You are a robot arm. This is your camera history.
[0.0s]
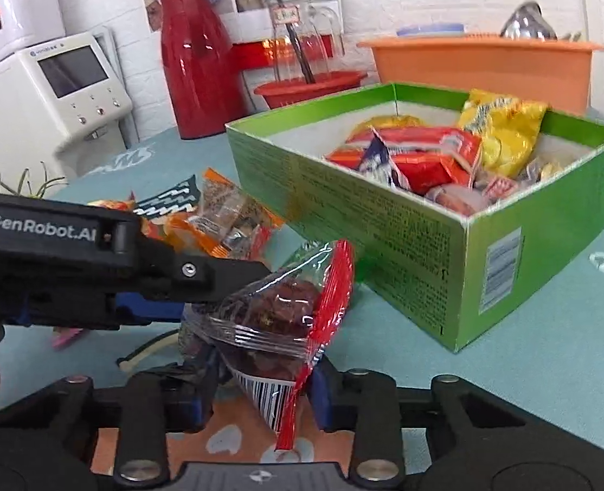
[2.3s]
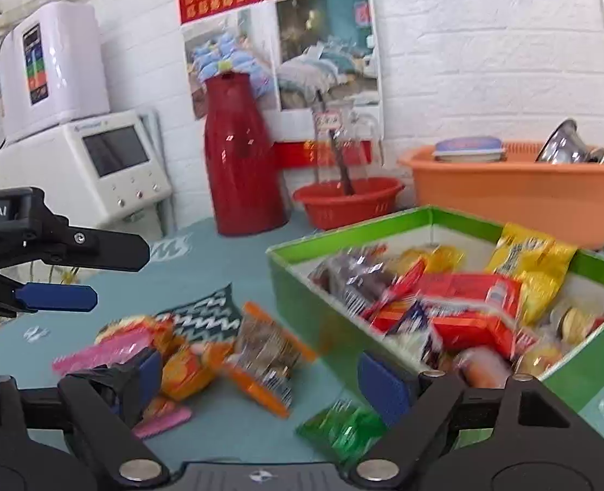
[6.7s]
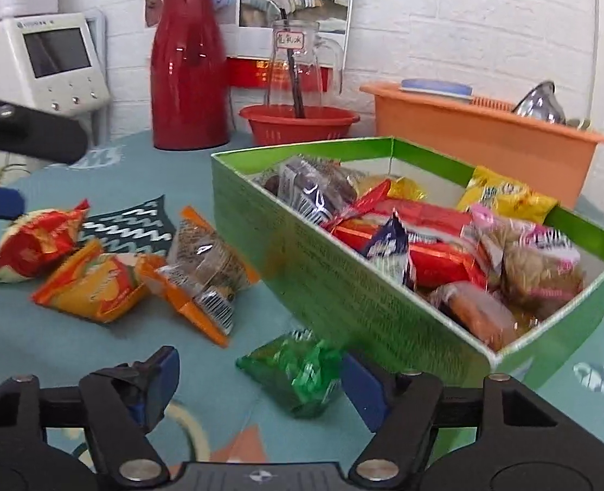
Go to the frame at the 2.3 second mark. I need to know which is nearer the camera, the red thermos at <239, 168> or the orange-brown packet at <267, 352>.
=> orange-brown packet
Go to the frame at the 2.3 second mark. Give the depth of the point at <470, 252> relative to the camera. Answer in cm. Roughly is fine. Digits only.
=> 41
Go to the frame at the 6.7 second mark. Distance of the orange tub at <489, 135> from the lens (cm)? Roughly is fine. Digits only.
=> 40
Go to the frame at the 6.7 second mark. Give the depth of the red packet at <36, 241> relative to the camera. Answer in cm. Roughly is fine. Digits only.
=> 25
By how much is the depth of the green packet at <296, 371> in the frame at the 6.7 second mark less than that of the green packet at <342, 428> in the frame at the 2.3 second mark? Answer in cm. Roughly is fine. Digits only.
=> 3
